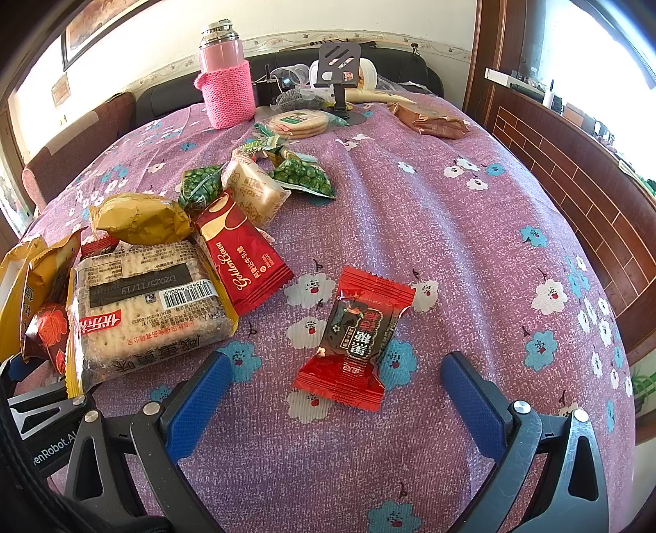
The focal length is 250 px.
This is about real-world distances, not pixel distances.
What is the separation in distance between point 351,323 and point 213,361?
62mm

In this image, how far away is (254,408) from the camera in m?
0.10

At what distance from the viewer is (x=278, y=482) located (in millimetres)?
78

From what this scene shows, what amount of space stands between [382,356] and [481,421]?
5.0cm

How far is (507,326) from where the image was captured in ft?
0.37

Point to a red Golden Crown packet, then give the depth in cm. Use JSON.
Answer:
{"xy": [242, 258], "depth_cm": 12.2}

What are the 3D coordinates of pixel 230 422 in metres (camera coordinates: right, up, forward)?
(-0.047, -0.063, 0.094)

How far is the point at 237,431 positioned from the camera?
0.09 meters

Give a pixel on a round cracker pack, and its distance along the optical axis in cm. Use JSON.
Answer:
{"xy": [299, 121], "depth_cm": 26.0}

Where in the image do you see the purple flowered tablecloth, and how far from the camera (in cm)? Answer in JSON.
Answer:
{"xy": [471, 229], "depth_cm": 15.4}

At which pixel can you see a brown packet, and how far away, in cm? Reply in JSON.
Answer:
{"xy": [431, 121], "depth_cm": 24.5}

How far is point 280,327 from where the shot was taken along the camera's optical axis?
0.12 metres

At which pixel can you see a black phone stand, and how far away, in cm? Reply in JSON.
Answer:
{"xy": [340, 74], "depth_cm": 25.4}

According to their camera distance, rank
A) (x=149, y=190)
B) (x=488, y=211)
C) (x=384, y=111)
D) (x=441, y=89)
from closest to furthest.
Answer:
(x=488, y=211) → (x=149, y=190) → (x=384, y=111) → (x=441, y=89)

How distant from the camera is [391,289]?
120 mm

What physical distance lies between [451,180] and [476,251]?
3.37 inches

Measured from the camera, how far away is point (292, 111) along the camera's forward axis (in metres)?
0.29

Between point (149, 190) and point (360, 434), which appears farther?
point (149, 190)

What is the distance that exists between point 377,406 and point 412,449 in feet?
0.08

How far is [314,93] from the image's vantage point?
0.29 metres

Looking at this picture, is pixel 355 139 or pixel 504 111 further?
pixel 504 111

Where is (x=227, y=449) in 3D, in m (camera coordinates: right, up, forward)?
(-0.048, -0.074, 0.086)
